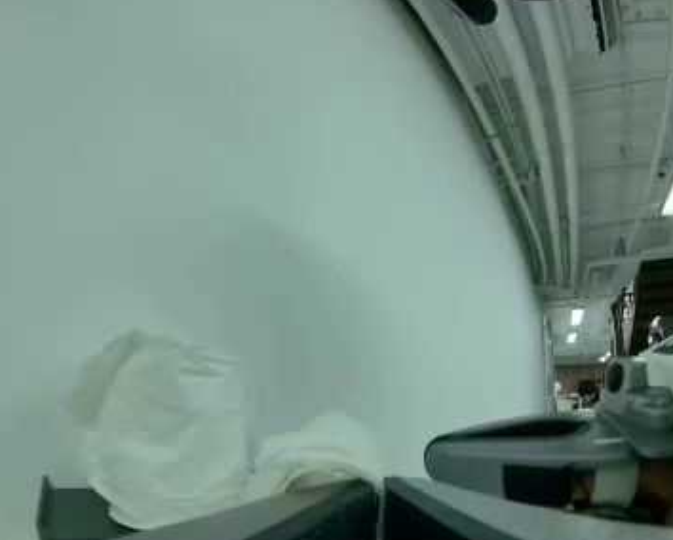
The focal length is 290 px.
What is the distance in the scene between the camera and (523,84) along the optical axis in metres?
1.228

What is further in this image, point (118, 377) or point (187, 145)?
point (187, 145)

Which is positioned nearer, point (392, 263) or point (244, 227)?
point (244, 227)

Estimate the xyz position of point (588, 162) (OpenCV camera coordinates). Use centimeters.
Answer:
(190.8, -93.9, 176.1)

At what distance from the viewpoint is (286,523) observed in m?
0.055

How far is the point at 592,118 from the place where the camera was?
1.456 meters

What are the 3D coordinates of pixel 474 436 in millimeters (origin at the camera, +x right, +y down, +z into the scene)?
(75, 88, 127)

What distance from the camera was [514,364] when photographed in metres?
1.392

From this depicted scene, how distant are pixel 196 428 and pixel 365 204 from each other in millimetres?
427

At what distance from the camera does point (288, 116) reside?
1.260ft

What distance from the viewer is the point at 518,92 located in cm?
139.6

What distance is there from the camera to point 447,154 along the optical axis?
96.9 cm

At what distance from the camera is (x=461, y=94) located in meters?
1.419

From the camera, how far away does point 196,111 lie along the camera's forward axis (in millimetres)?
280

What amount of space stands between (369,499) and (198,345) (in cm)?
20.8

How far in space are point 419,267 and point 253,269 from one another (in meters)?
0.409

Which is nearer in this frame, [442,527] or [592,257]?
[442,527]

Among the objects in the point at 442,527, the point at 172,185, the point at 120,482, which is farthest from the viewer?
the point at 172,185

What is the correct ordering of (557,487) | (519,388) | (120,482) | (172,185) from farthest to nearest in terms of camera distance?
1. (519,388)
2. (172,185)
3. (120,482)
4. (557,487)

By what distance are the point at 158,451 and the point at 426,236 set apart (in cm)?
65.8

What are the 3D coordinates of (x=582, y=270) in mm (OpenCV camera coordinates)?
(3257, -127, 3089)

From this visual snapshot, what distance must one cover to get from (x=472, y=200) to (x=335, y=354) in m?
1.042

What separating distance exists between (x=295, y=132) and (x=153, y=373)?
35.6 centimetres
